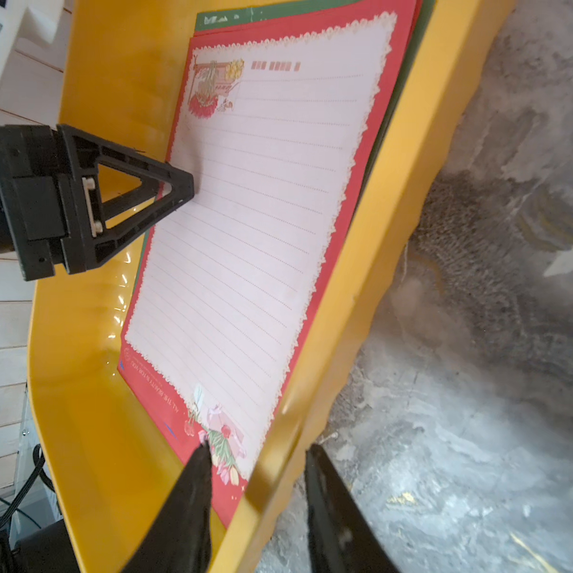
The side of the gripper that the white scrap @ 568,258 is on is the right.
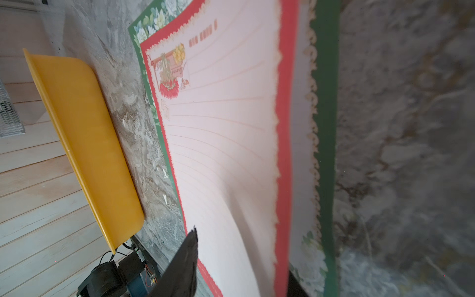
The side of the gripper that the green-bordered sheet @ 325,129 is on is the right.
